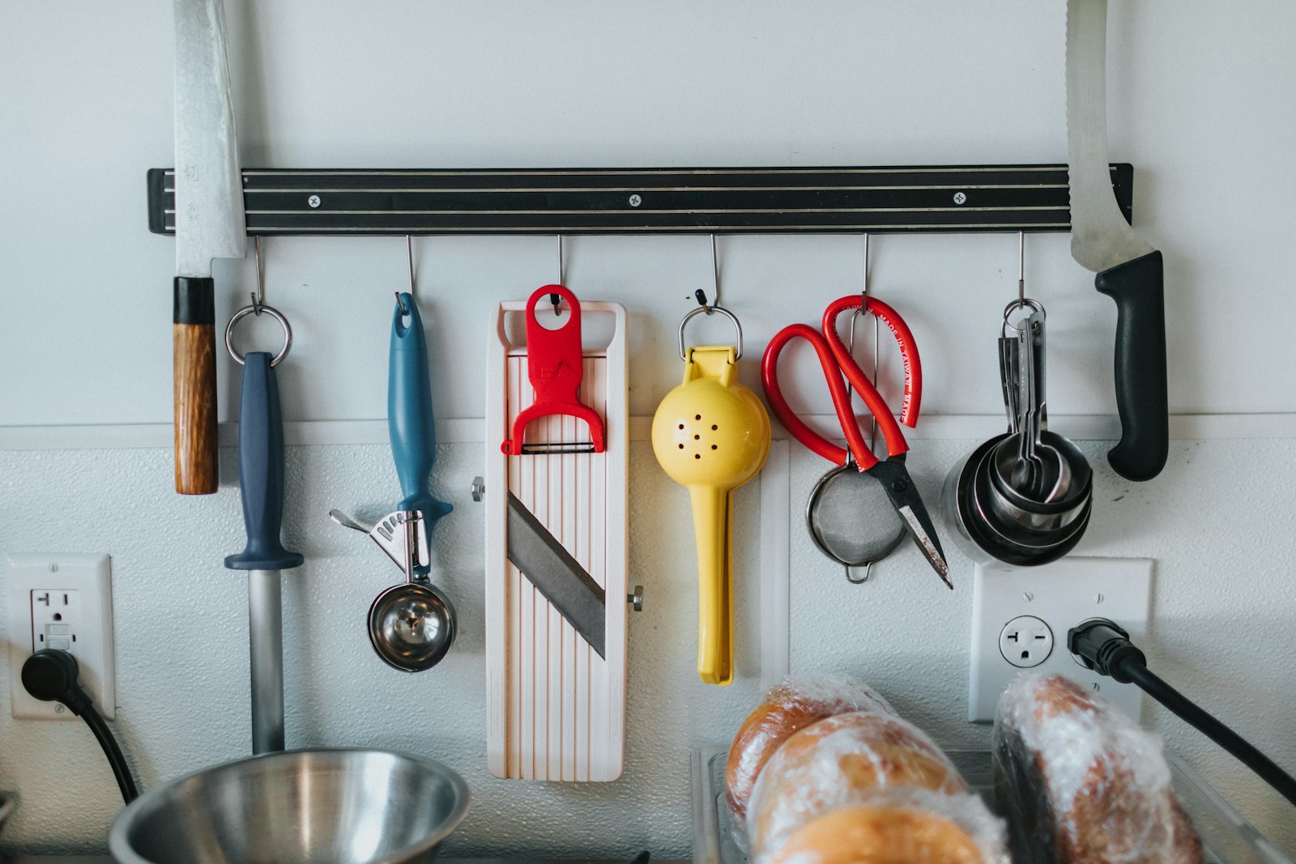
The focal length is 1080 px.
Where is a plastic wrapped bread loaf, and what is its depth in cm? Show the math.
Location: (787, 721)
Edges: (725, 776), (852, 678)
Apparent size = √((852 − 725)² + (776 − 678)²) = 160 px
True size ≈ 9.3 cm
Distance from the camera = focal length × true size ÷ apparent size = 1080 × 9.3 ÷ 160 = 62.8 cm
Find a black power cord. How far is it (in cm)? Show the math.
Location: (66, 691)
Edges: (36, 653), (139, 794)
Apparent size = √((139 − 36)² + (794 − 653)²) = 175 px
True size ≈ 11.7 cm
Distance from the camera = focal length × true size ÷ apparent size = 1080 × 11.7 ÷ 175 = 72.2 cm
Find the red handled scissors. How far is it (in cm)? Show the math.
Location: (846, 414)
Edges: (823, 312), (950, 587)
Apparent size = √((950 − 823)² + (587 − 312)²) = 303 px
True size ≈ 19.1 cm
Distance from the camera = focal length × true size ÷ apparent size = 1080 × 19.1 ÷ 303 = 68.1 cm
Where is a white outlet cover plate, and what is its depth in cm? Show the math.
Location: (1060, 613)
Edges: (972, 654), (1151, 585)
Apparent size = √((1151 − 972)² + (654 − 585)²) = 192 px
True size ≈ 12.7 cm
Distance from the camera = focal length × true size ÷ apparent size = 1080 × 12.7 ÷ 192 = 71.4 cm
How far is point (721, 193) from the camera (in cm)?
68.6
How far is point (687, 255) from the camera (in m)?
0.707
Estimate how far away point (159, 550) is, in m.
0.732
